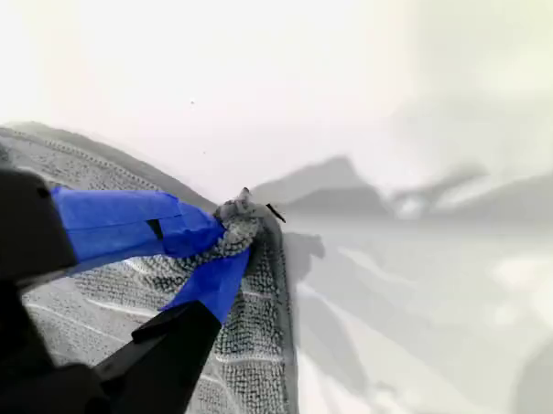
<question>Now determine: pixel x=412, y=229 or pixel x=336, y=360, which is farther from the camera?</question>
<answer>pixel x=336, y=360</answer>
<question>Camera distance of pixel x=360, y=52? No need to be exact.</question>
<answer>122 mm</answer>
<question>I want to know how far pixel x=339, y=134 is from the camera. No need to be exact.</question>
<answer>133 mm</answer>
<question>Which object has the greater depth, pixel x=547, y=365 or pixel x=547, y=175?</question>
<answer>pixel x=547, y=365</answer>
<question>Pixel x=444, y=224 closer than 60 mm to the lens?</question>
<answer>no</answer>
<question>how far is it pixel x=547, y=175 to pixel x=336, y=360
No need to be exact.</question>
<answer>100 mm</answer>
